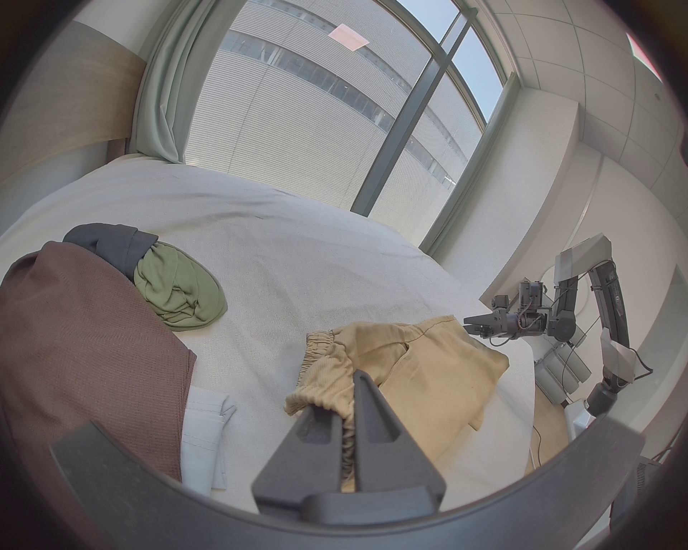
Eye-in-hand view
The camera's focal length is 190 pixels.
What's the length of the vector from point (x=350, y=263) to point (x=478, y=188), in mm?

2051 millimetres

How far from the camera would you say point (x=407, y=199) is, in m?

1.631 metres

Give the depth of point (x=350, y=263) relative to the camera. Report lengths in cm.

52.3 centimetres

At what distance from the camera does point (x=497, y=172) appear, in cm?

145.7 centimetres

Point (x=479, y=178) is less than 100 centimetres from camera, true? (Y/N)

N

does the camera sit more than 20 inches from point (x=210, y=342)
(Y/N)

N

